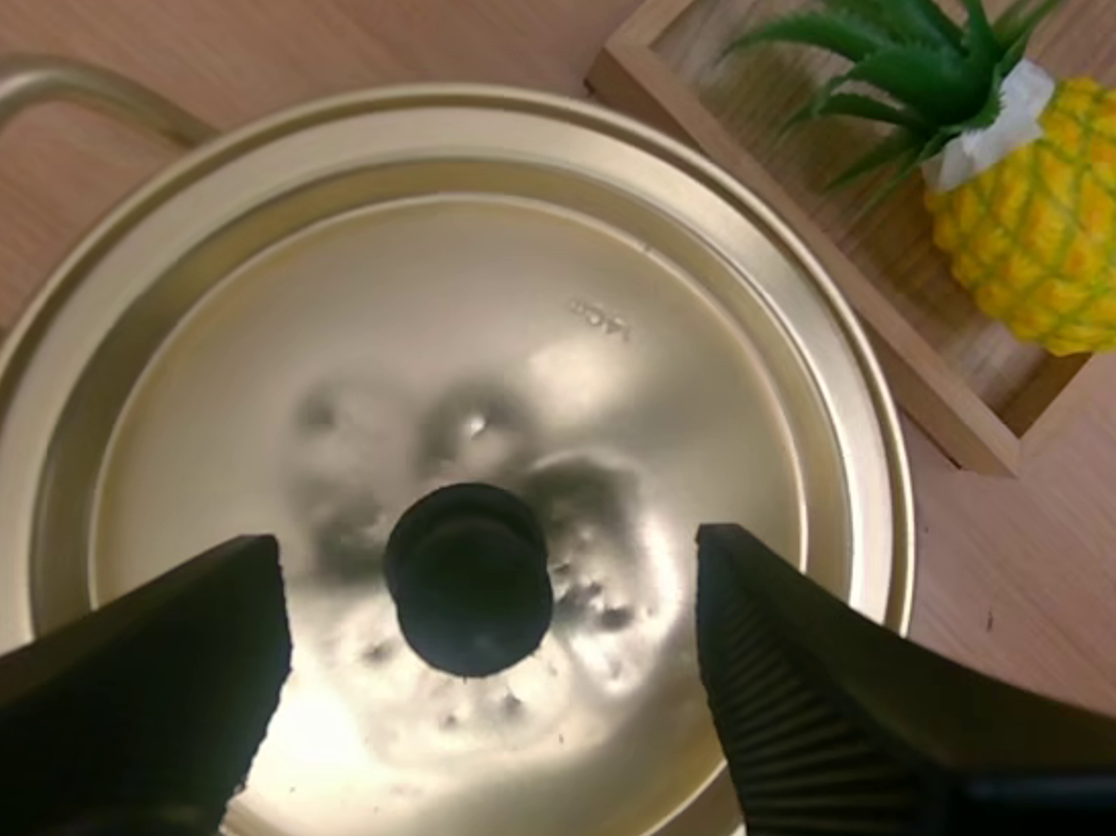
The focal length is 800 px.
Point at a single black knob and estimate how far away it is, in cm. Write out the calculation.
Pixel: (470, 578)
Opposite edges: (394, 603), (548, 556)
Size in pixels = √((548 - 394)² + (603 - 556)²) = 161 px
Physical size ≈ 2.4 cm
Distance from the camera = focal length · physical size / size in pixels = 800 · 2.4 / 161 = 11.9 cm
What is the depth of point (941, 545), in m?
0.24
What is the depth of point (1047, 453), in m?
0.25
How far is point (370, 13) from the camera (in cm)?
21.0
